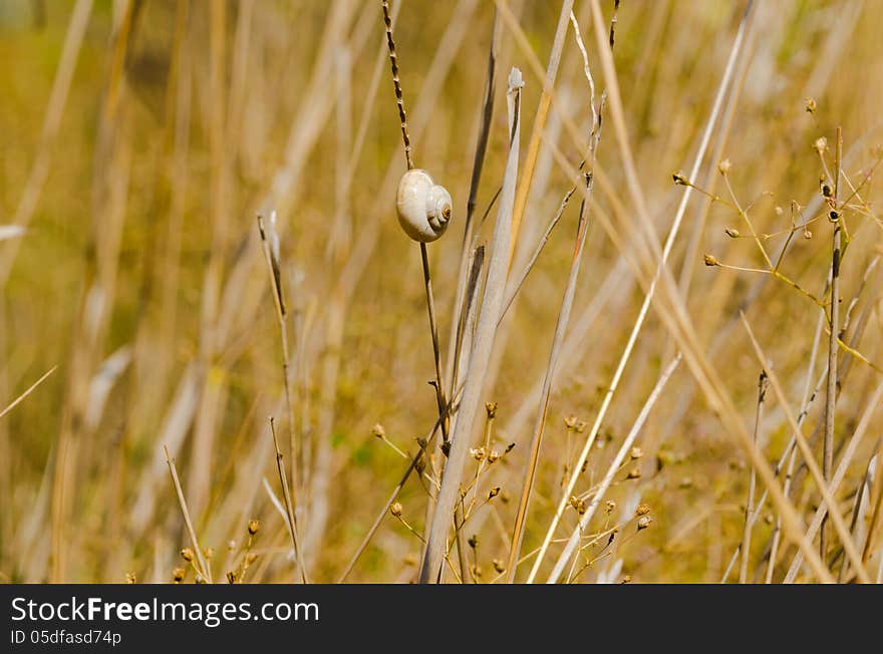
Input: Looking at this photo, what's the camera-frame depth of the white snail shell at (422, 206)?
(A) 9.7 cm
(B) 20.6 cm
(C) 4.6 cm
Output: B
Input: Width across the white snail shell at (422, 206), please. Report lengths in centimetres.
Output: 1.4 cm
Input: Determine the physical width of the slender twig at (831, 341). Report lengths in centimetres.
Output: 0.2 cm
